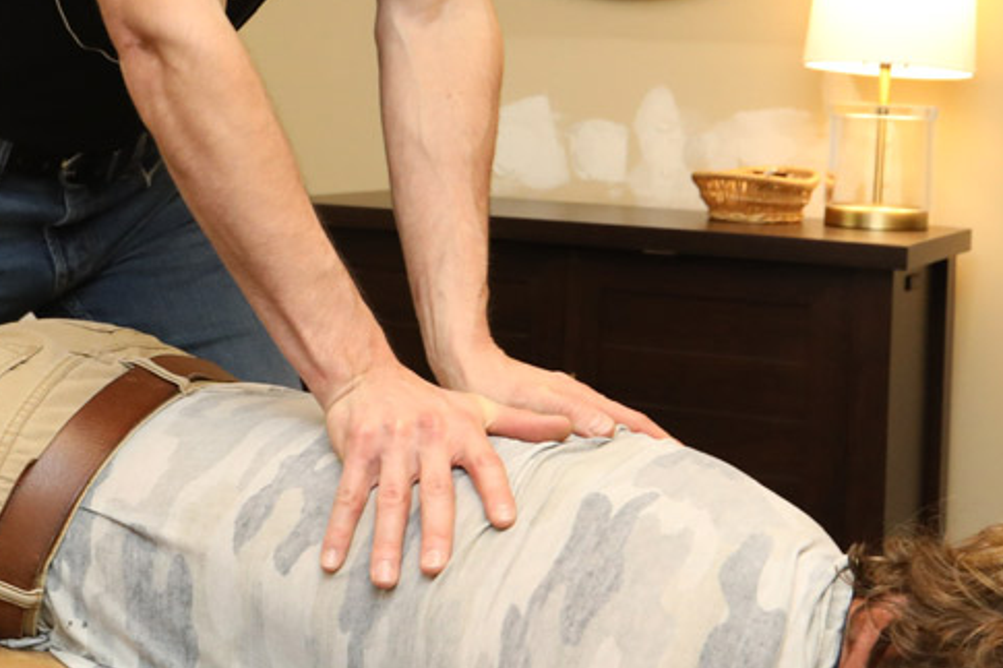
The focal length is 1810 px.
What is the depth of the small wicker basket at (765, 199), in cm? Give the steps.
Opposite edges: (692, 178), (822, 178)
Real size: about 18.0 cm
Size in the image = 822 - 692 = 130 px
Distance from the camera = focal length * real size / size in the image = 1810 * 18.0 / 130 = 250.6 cm
